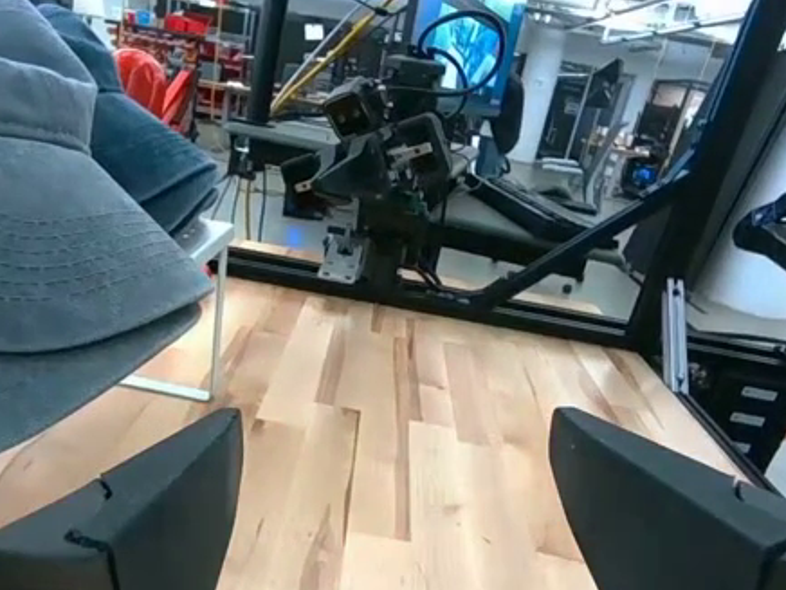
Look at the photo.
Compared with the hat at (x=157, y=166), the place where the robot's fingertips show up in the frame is lower.
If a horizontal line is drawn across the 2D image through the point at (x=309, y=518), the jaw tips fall above it.
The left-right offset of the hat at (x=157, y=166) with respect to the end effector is 4.5 in left.
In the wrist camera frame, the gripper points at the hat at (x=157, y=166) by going up.
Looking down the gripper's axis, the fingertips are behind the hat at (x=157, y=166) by 9.2 in.
